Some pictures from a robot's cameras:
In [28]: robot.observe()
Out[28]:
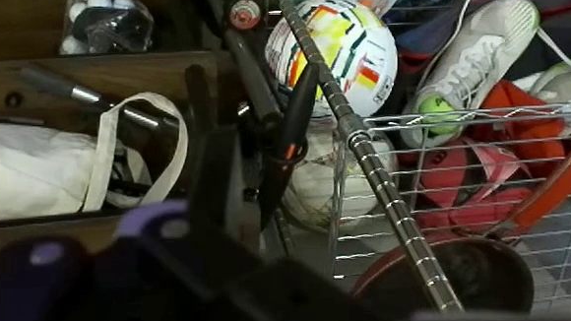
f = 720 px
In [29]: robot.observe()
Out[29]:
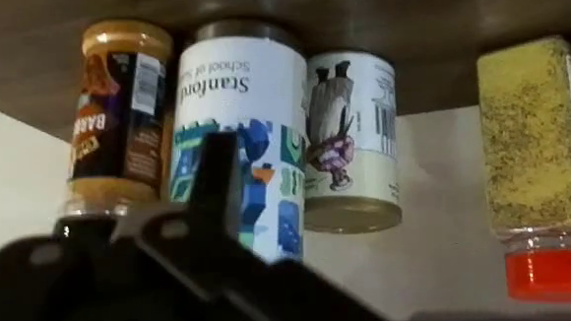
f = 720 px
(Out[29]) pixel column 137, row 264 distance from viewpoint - 116 mm.
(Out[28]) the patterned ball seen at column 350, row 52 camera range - 1109 mm.
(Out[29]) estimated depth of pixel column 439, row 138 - 651 mm.
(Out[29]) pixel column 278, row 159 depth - 387 mm.
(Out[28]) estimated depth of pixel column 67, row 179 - 974 mm.
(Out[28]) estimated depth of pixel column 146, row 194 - 1081 mm.
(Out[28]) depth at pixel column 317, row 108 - 1084 mm.
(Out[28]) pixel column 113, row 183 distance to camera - 1051 mm.
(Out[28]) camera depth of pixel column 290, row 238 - 1342 mm.
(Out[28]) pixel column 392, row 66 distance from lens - 1167 mm.
